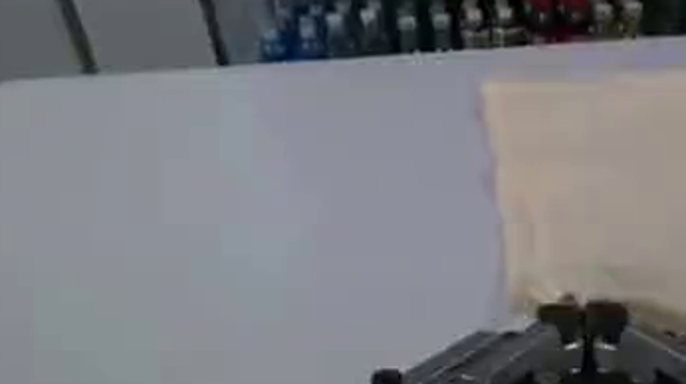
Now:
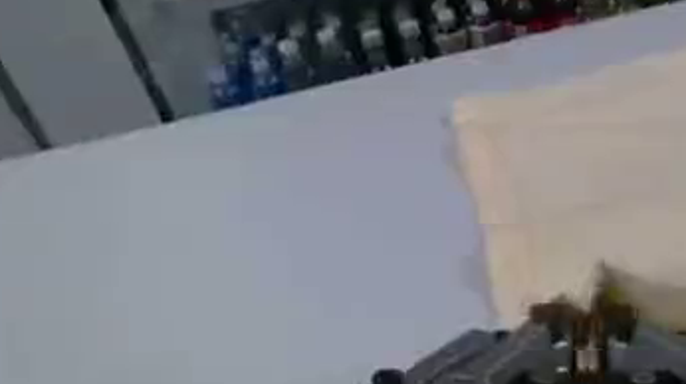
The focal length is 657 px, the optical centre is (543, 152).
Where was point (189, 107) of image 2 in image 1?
[241, 58]
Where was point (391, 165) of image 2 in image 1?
[433, 117]
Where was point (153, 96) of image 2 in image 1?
[216, 46]
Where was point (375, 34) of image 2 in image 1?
[411, 21]
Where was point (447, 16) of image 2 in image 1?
[475, 16]
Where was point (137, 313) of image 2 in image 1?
[263, 179]
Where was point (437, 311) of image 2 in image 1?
[456, 202]
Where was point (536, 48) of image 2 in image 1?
[545, 54]
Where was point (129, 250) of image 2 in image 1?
[252, 143]
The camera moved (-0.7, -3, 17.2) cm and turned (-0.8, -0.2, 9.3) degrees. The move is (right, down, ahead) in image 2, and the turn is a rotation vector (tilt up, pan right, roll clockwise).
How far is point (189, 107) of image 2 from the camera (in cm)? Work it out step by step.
Match in image 1: (241, 58)
Lens distortion: small
With the camera's turn undone = (241, 58) rotated by (0.8, 0.2, -9.3) degrees = (231, 99)
Disparity in x = 231 - 189 = 42 px
Pixels from centre = 231 - 543 = -312 px
Depth = (focal length × move right - pixels from centre × move ahead) / disparity = (657 × (-0.7) - (-312) × 17.2) / 42 = (-459.9 - (-5366.4)) / 42 = 4906.5 / 42 = 116.8 cm
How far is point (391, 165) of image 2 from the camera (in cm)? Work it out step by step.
Match in image 1: (433, 117)
Lens distortion: small
With the camera's turn undone = (433, 117) rotated by (0.8, 0.2, -9.3) degrees = (430, 126)
Disparity in x = 430 - 391 = 39 px
Pixels from centre = 430 - 543 = -113 px
Depth = (focal length × move right - pixels from centre × move ahead) / disparity = (657 × (-0.7) - (-113) × 17.2) / 39 = (-459.9 - (-1943.6)) / 39 = 1483.7 / 39 = 38.0 cm
